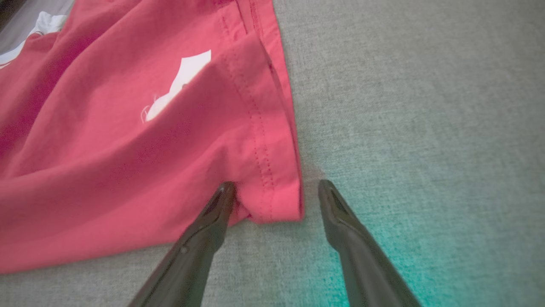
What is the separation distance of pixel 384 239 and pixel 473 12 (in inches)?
6.33

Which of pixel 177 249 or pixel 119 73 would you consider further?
pixel 119 73

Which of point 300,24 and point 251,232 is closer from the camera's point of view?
point 251,232

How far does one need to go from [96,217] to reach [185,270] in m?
0.09

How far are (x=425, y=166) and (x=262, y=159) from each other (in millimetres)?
78

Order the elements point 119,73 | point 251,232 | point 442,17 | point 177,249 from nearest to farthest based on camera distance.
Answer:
1. point 177,249
2. point 251,232
3. point 442,17
4. point 119,73

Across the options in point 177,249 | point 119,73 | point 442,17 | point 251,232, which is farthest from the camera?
point 119,73

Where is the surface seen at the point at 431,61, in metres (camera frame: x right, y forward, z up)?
(0.092, 0.117, 0.063)

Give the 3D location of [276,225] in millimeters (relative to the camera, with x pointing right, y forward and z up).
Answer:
(2, 99, -26)

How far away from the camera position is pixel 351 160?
0.340 feet

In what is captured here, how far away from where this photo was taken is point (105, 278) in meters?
0.11

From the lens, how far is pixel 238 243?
0.327ft

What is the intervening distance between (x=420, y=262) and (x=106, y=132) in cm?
19.2

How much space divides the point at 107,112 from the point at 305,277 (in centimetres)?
16.4

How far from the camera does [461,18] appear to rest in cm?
12.6

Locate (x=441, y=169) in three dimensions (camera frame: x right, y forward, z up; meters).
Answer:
(0.079, 0.096, 0.000)

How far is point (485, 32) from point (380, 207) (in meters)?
0.13

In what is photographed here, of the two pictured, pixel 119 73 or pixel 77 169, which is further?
pixel 119 73

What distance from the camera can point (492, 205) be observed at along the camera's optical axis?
8.8 cm

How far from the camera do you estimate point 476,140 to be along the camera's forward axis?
0.320 feet

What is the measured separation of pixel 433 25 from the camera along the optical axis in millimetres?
127

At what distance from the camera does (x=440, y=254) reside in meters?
0.09

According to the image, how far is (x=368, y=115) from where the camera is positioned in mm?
111
